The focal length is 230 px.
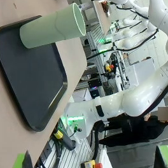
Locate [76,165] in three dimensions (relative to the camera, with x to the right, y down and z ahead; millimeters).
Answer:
(-39, 400, 1084)

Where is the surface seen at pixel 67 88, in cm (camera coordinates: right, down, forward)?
(-5.9, 1.7, 83.2)

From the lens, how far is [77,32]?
54.6 centimetres

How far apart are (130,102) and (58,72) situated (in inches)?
14.92

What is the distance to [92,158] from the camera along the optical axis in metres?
1.28

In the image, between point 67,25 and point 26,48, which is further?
point 26,48

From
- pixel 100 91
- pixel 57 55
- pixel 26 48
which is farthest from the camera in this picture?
pixel 100 91

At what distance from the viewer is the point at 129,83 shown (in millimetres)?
2735

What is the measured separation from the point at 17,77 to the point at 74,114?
59.7 cm

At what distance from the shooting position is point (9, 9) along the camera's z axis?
0.55 metres

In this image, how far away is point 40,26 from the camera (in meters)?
0.55

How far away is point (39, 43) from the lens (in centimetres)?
58.0

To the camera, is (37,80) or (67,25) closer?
(67,25)

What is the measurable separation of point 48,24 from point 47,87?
0.20 metres

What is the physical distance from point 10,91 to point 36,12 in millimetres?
331

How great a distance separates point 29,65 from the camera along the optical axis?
59.7cm

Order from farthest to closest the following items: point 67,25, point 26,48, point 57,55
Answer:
point 57,55 > point 26,48 > point 67,25

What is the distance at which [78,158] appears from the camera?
44.37 inches

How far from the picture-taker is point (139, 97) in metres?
0.98

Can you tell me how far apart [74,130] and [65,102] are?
352 mm

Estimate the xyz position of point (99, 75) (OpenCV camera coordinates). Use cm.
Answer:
(17.2, -9.5, 256.1)

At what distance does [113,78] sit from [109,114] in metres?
1.68

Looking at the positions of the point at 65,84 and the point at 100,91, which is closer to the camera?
the point at 65,84
